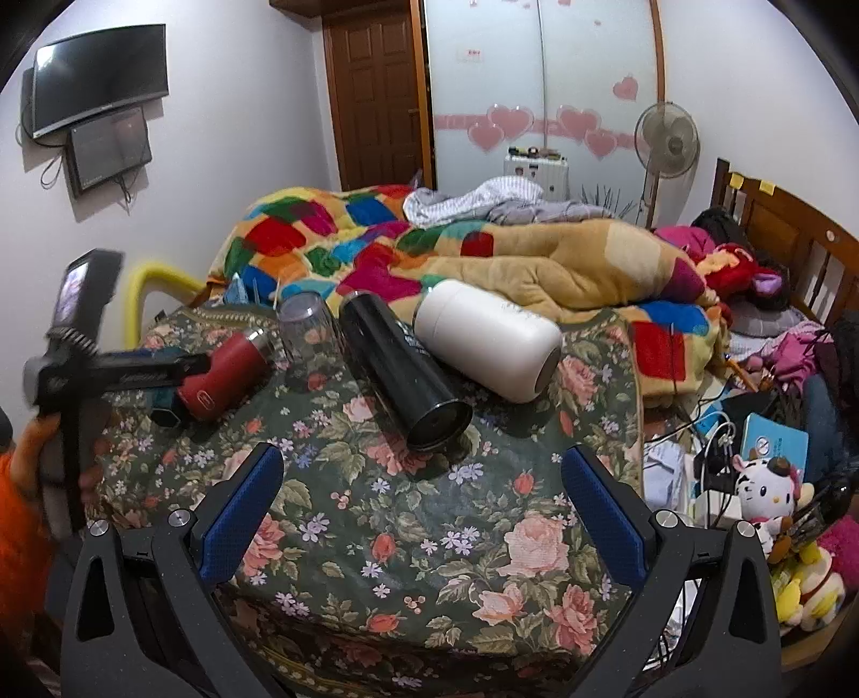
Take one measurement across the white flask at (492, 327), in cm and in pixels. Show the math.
True size ≈ 8.0 cm
Opposite edges: (466, 374), (508, 300)
Size in pixels = √((508 - 466)² + (374 - 300)²) = 85 px
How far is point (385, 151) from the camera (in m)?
2.434
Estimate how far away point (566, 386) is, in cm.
34.6
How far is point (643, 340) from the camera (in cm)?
47.5
